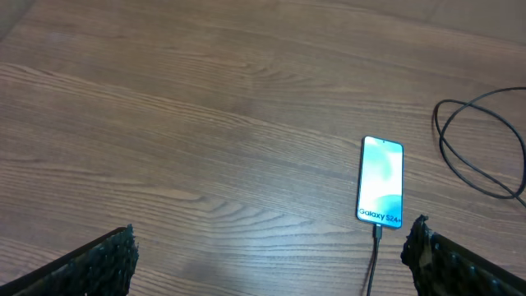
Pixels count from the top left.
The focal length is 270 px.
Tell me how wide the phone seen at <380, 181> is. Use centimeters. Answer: ~7.7 cm
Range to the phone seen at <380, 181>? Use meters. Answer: ~0.463 m
